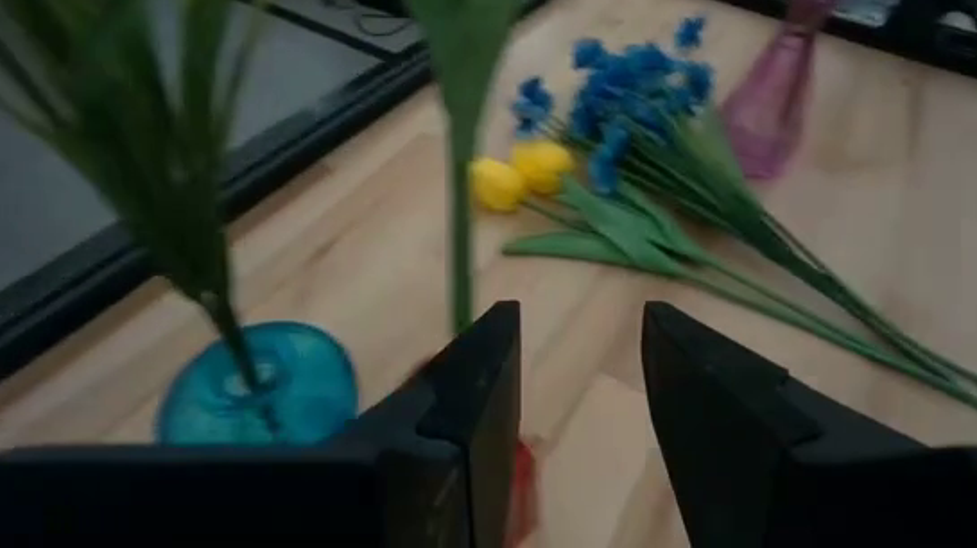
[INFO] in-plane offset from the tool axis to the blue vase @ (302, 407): 94 millimeters left, 75 millimeters down
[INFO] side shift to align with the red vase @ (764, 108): 159 millimeters right
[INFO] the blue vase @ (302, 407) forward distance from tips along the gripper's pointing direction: 76 millimeters
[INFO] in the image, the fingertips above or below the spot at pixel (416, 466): above
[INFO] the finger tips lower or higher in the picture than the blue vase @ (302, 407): higher
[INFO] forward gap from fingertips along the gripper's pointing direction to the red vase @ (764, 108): 338 millimeters
